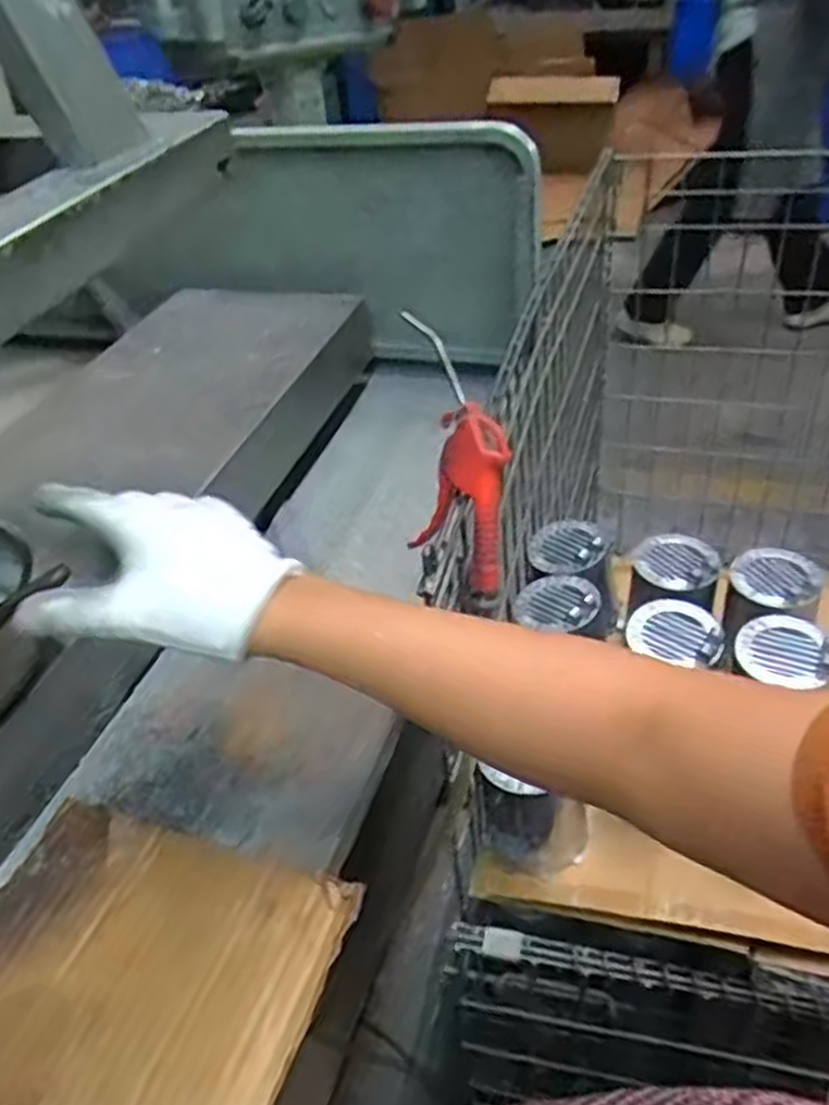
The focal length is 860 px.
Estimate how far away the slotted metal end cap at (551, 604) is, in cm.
88.2
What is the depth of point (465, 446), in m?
0.59
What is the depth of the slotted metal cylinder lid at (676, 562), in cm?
87.3
